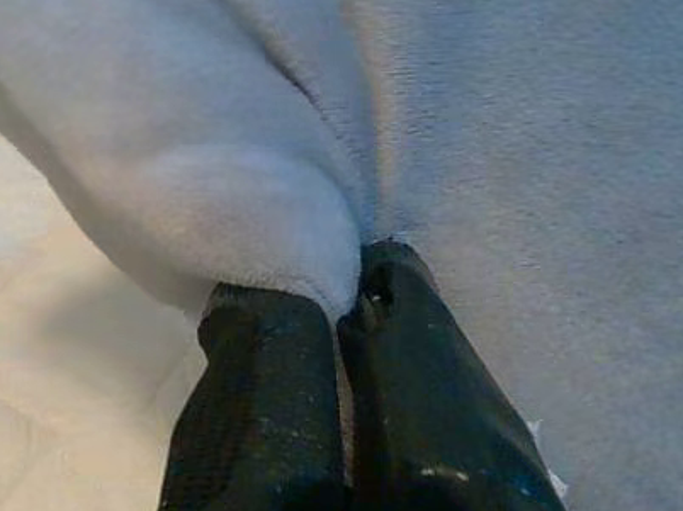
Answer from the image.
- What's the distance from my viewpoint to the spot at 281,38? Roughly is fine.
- 9 cm
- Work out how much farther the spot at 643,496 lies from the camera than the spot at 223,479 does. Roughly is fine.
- 3 cm
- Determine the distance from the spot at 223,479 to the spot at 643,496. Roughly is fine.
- 5 cm
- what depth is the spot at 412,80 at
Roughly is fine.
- 10 cm
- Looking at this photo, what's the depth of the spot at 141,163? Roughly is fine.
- 8 cm
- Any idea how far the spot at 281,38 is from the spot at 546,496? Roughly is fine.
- 6 cm
